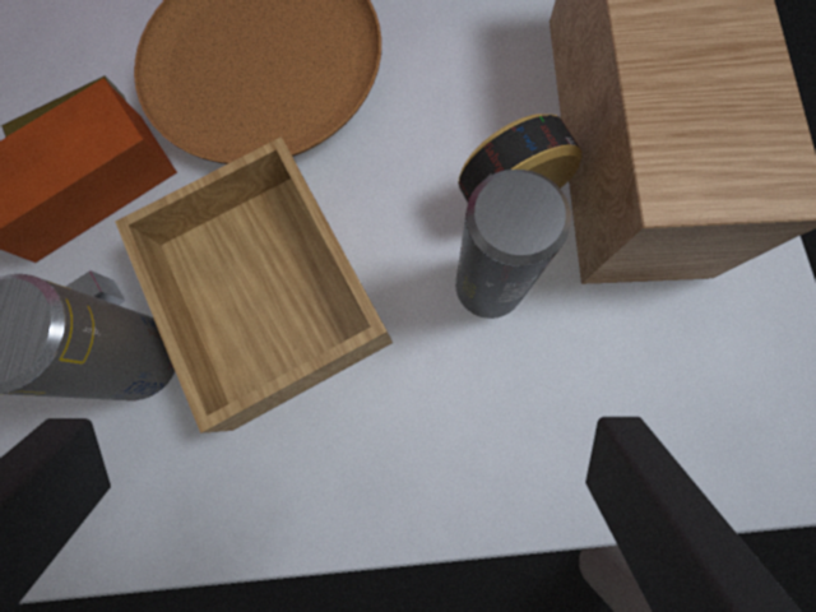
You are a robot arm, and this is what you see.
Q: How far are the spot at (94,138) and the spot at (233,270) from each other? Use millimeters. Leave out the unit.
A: 145
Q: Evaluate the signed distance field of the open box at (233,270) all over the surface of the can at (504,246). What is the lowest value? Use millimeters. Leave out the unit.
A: 60
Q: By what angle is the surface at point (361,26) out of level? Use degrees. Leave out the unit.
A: 20
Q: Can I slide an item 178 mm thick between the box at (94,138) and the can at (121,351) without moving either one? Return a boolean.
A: false
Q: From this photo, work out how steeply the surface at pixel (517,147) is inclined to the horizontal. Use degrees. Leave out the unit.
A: 14
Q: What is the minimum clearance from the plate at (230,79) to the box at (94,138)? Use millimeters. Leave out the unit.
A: 7
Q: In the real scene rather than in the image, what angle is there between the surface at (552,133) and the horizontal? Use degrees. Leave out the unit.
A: 23
